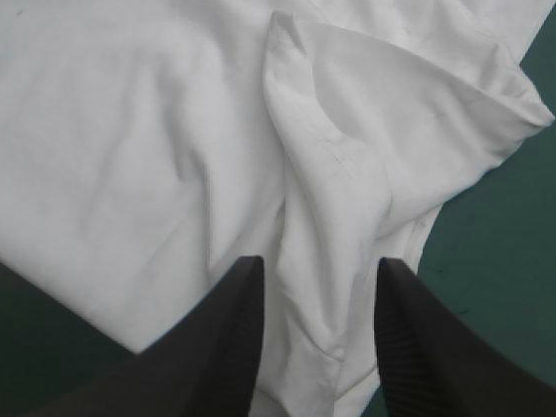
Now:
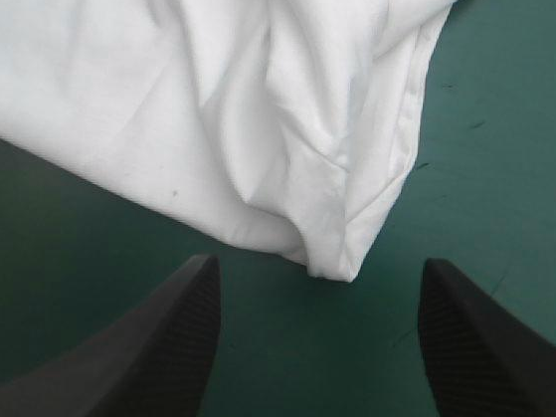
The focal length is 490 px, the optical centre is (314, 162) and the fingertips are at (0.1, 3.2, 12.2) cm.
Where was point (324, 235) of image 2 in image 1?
out of view
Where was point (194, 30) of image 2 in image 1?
[214, 193]
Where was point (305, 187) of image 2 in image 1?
[301, 378]
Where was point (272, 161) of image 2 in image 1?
[272, 338]
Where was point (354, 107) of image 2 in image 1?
[354, 298]
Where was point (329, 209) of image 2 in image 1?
[321, 398]
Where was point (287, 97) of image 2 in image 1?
[295, 288]
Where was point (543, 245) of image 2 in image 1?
out of view
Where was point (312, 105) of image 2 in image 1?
[316, 298]
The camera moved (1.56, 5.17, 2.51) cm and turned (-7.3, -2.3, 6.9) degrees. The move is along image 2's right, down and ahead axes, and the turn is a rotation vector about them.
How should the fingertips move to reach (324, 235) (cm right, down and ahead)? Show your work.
In image 1: out of view, so can't triangulate
Depth ≈ 19.3 cm
Right of the camera = (x - centre x) · depth / focal length = (324 - 314) · 19.3 / 490 = 0.4 cm
Down from the camera = (y - centre y) · depth / focal length = (235 - 162) · 19.3 / 490 = 2.9 cm
Offset = (right, down, depth) - fingertips = (0.4, 2.9, 19.3) - (0.1, 3.2, 12.2) = (0.3, -0.3, 7.1) cm
Would closing now pinch that exact spot? no
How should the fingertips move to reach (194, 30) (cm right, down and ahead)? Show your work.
In image 1: (214, 193)
Lens distortion: small
Without the rotation = (214, 193) rotated by (7.3, 2.3, -6.9) degrees = (235, 141)
Parallax in y = 141 - 30 = 111 px
Pixels from centre = 141 - 162 = -21 px
Depth = (focal length · move down - pixels from centre · move ahead) / parallax = (490 · 5.17 - (-21) · 2.51) / 111 = (2533.3 - (-52.71)) / 111 = 2586.01 / 111 = 23.3 cm
Right of the camera = (x - centre x) · depth / focal length = (194 - 314) · 23.3 / 490 = -5.7 cm
Down from the camera = (y - centre y) · depth / focal length = (30 - 162) · 23.3 / 490 = -6.3 cm
Offset = (right, down, depth) - fingertips = (-5.7, -6.3, 23.3) - (0.1, 3.2, 12.2) = (-5.8, -9.5, 11.1) cm
Would closing now pinch that exact spot? no
